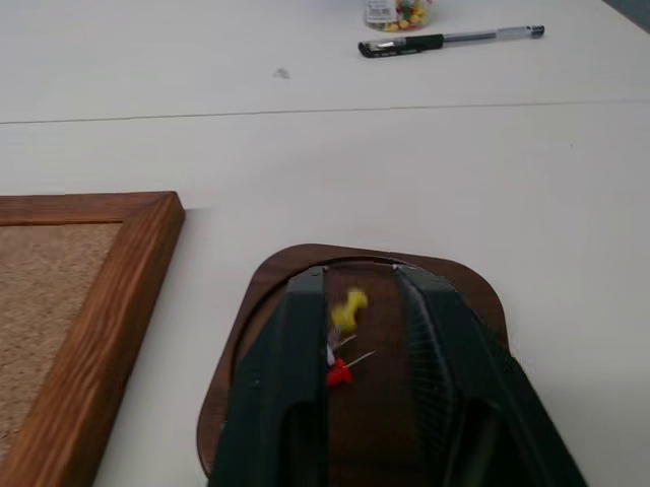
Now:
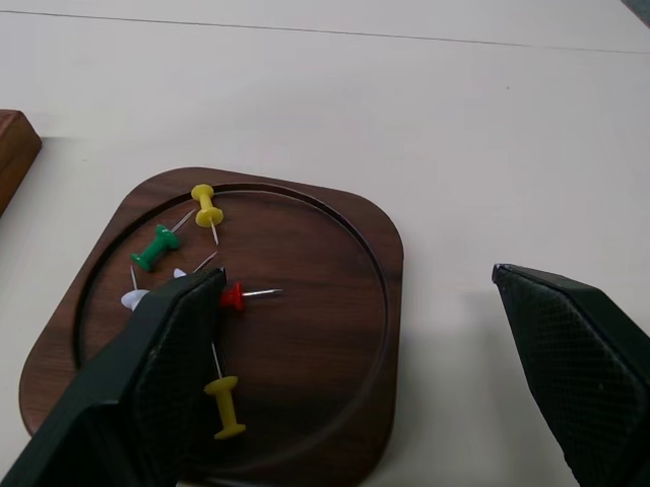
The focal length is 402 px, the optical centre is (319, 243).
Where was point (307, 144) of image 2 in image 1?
[396, 216]
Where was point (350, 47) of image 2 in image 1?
[419, 123]
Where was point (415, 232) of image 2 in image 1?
[509, 292]
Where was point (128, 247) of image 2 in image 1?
[262, 317]
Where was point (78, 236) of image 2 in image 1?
[216, 309]
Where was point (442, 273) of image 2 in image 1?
[541, 330]
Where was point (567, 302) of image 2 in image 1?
on the gripper
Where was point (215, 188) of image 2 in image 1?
[326, 262]
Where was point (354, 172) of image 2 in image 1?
[443, 240]
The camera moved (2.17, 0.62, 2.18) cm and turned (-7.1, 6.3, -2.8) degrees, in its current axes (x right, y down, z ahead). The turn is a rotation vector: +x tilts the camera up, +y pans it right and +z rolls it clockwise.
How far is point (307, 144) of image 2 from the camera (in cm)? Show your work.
In image 1: (396, 216)
Lens distortion: small
Without the rotation = (396, 216) rotated by (7.1, -6.3, 2.8) degrees = (354, 169)
Parallax in x = 354 - 307 = 47 px
Pixels from centre = 354 - 319 = 35 px
Depth = (focal length * move right - pixels from centre * move ahead) / parallax = (402 * 2.17 - 35 * 2.18) / 47 = (872.34 - 76.3) / 47 = 796.04 / 47 = 16.9 cm
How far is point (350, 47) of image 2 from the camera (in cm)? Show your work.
In image 1: (419, 123)
Lens distortion: small
Without the rotation = (419, 123) rotated by (7.1, -6.3, 2.8) degrees = (384, 74)
Parallax in x = 384 - 350 = 34 px
Pixels from centre = 384 - 319 = 65 px
Depth = (focal length * move right - pixels from centre * move ahead) / parallax = (402 * 2.17 - 65 * 2.18) / 34 = (872.34 - 141.7) / 34 = 730.64 / 34 = 21.5 cm
